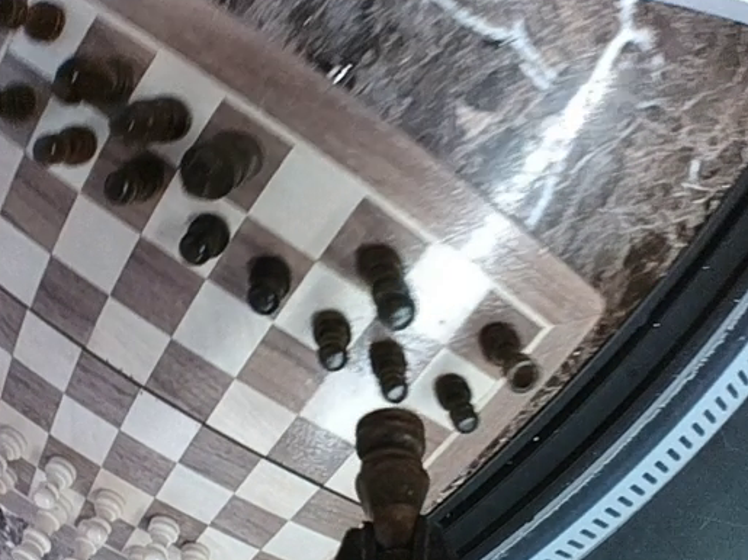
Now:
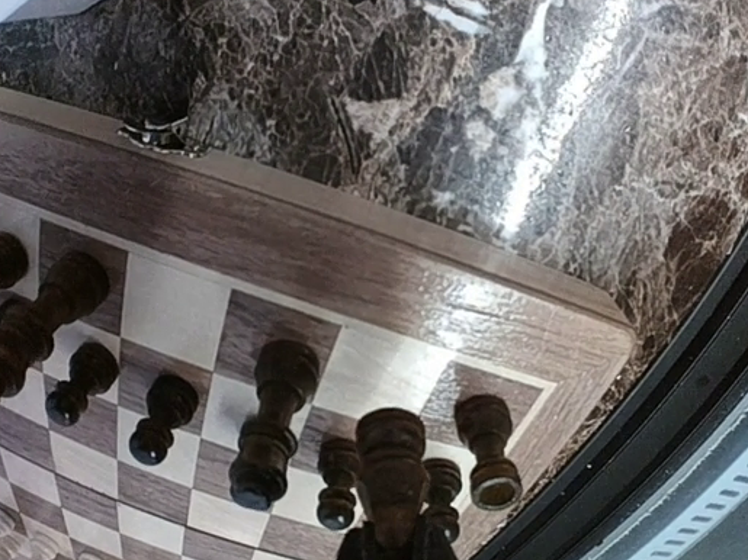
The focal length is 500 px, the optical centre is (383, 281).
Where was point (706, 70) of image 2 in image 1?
[668, 150]
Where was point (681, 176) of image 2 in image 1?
[641, 213]
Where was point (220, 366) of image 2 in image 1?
[324, 257]
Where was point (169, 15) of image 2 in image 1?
[361, 5]
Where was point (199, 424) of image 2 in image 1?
[279, 310]
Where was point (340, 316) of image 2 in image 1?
[431, 237]
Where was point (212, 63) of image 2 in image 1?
[381, 48]
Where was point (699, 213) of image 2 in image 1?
[648, 241]
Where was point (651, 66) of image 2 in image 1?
[637, 139]
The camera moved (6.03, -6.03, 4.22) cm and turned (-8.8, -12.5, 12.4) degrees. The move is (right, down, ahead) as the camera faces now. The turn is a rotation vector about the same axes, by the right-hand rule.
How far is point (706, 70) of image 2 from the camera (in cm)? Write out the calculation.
Same point in image 1: (668, 150)
Lens distortion: too large to triangulate
Depth by eye ≈ 11.6 cm
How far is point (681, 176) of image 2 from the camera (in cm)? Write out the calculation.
Same point in image 1: (641, 213)
Lens distortion: too large to triangulate
Depth by eye ≈ 13.1 cm
